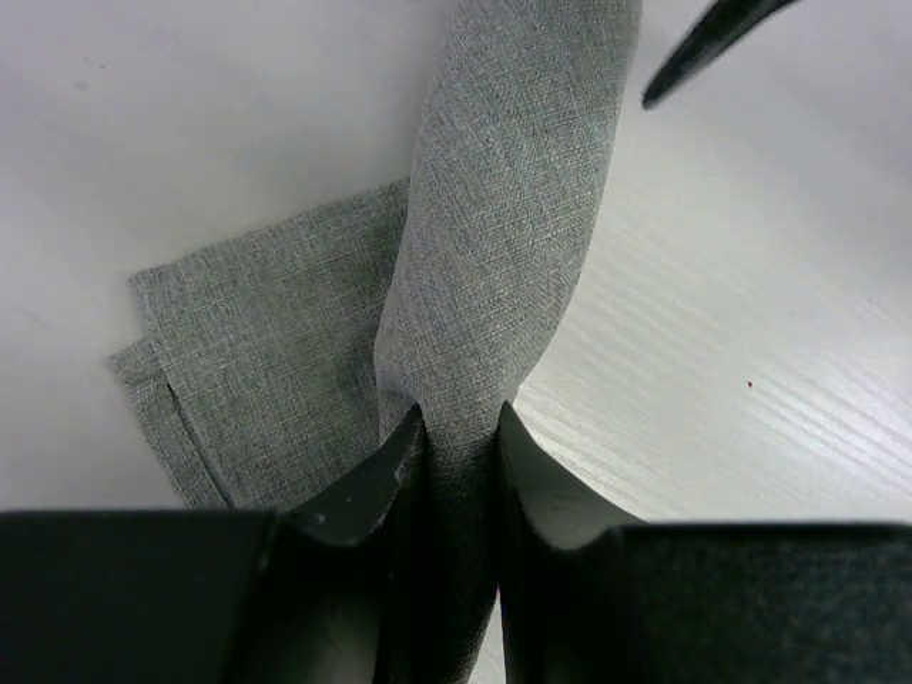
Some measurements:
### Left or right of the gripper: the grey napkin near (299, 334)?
From the hand's current position, the grey napkin near (299, 334) is to the left.

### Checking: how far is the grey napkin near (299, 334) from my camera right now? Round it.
Seen from the camera, the grey napkin near (299, 334) lies at a depth of 6 in.

